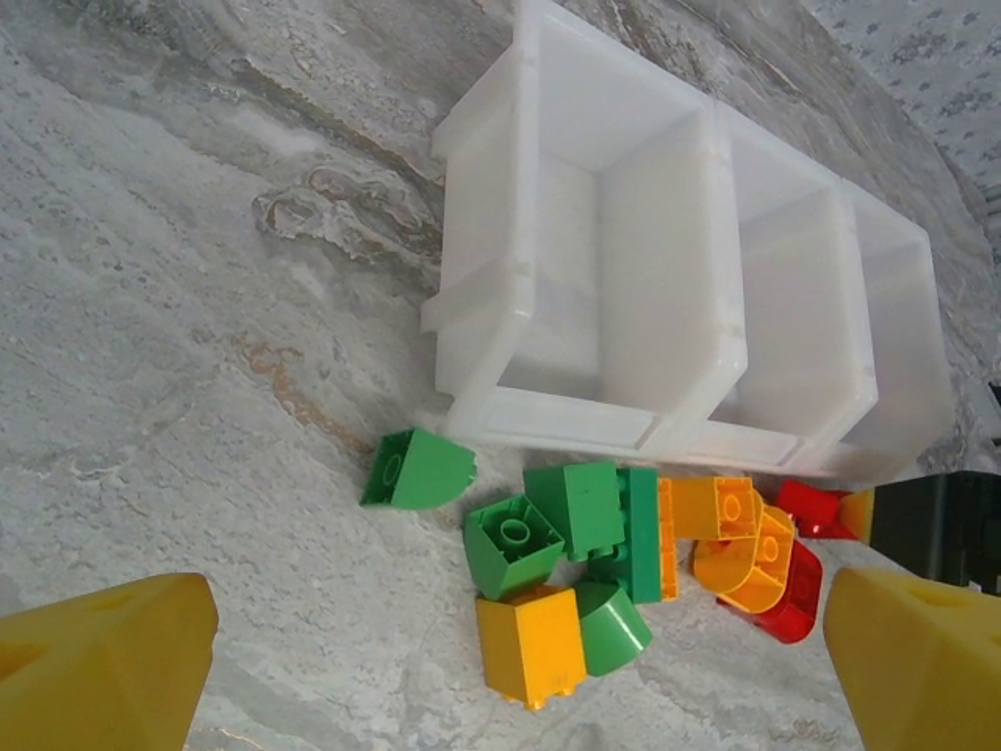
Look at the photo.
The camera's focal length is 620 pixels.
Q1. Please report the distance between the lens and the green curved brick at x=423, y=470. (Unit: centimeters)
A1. Approximately 23.5 centimeters.

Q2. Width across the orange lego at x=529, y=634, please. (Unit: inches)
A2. 1.7 inches

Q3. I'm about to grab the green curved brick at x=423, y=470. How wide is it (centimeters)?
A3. roughly 3.0 centimeters

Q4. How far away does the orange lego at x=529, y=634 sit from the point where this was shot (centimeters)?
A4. It's roughly 24.8 centimeters from the lens.

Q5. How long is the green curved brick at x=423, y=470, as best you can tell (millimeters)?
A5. 43 millimeters end to end.

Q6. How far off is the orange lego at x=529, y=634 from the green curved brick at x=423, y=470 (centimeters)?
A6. Close to 8.1 centimeters.

